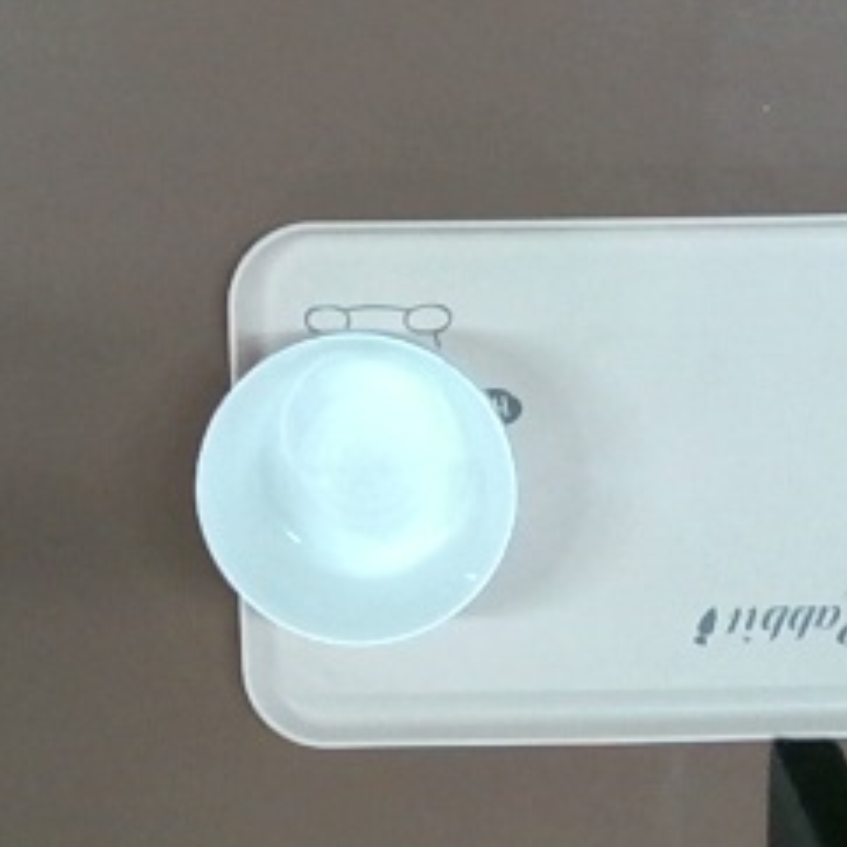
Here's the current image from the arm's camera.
Input: Getting the tray at pixel (740, 400) to the white bowl at pixel (358, 477) means moving it which way on screen, right or left?
Output: left
Input: Is the width of the white bowl at pixel (358, 477) too great for fingers that open to 20 cm? Yes or no?
Output: no
